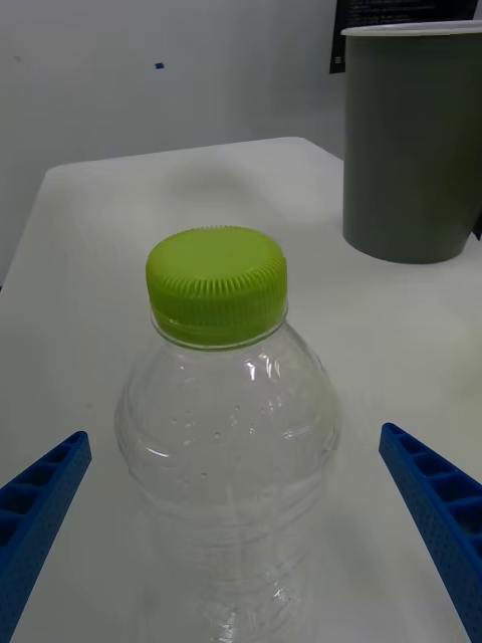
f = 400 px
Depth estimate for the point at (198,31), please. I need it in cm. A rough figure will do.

149

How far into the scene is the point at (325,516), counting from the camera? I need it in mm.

244

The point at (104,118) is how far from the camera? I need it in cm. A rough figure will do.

157

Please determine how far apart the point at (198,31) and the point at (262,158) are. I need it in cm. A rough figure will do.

102

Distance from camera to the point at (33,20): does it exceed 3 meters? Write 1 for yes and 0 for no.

0

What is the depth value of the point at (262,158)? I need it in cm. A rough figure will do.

85

